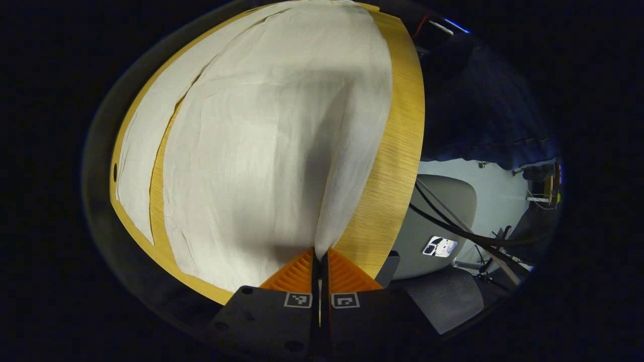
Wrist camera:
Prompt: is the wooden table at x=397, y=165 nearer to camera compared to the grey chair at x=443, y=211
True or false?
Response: True.

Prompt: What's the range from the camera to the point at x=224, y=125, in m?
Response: 0.124 meters.

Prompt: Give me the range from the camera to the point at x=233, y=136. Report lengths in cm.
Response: 12.5 centimeters.

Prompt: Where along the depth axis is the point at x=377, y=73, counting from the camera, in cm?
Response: 12.0 centimeters.

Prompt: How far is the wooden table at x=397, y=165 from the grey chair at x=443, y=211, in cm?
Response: 44.9 centimeters.

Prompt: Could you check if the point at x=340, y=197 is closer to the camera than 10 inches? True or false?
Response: True.

